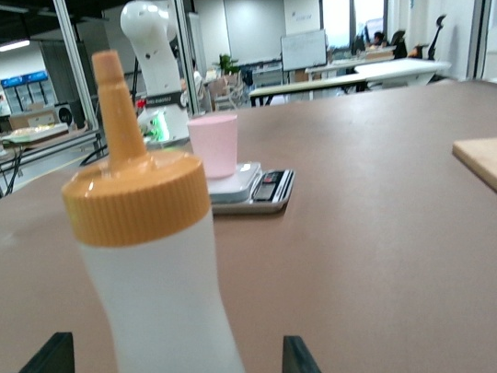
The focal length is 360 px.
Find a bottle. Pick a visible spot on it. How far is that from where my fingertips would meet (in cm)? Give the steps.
Where the fingertips would meet: pixel (181, 342), depth ~ 16.4 cm
Bottle: pixel (170, 312), depth ~ 12.4 cm
Ahead = object depth - fingertip depth = 12.4 - 16.4 = -4.0 cm
Right of the fingertips ~ -0.1 cm
Down from the fingertips ~ -2.5 cm
Distance = sqrt(ahead**2 + right**2 + down**2) = sqrt((-4.0)**2 + (-0.1)**2 + (-2.5)**2) = 4.7 cm
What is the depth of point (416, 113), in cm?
94.8
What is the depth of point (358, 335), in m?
0.251
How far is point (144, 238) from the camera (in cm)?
11.2
